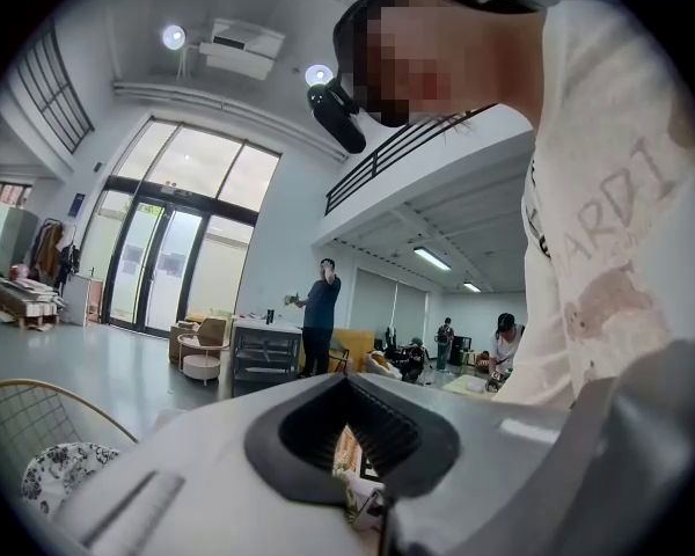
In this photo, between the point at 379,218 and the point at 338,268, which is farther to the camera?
the point at 338,268

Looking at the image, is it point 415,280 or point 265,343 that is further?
point 415,280

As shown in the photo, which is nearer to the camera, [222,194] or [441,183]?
[441,183]

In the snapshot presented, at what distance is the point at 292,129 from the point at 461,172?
3.58m

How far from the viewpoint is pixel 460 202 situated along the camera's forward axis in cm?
183.4

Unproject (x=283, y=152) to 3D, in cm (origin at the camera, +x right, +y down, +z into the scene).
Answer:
(-138.3, -276.8, 324.6)

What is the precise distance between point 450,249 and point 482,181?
1.66 metres

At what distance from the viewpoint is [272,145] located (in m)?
3.17

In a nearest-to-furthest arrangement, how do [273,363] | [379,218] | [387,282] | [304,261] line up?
[273,363] → [379,218] → [304,261] → [387,282]

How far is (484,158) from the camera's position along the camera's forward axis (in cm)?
101.0

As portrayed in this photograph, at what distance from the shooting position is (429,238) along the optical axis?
8.197 feet

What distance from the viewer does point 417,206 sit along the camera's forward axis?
83.60 inches

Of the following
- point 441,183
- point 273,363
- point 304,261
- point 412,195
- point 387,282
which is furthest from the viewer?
point 387,282

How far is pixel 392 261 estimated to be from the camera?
14.688 ft

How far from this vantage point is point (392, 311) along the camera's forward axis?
15.547ft

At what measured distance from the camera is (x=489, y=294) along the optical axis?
4866mm

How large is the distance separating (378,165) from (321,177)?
1.81m

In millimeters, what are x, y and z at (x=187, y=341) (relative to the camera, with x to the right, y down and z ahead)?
(-1972, 760, 1607)

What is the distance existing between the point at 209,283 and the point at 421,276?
5.54m

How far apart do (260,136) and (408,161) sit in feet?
10.89

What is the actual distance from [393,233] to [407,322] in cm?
317.7

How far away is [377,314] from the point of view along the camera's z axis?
440.1cm

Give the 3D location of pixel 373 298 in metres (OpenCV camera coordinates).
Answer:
(0.660, 0.511, 4.364)
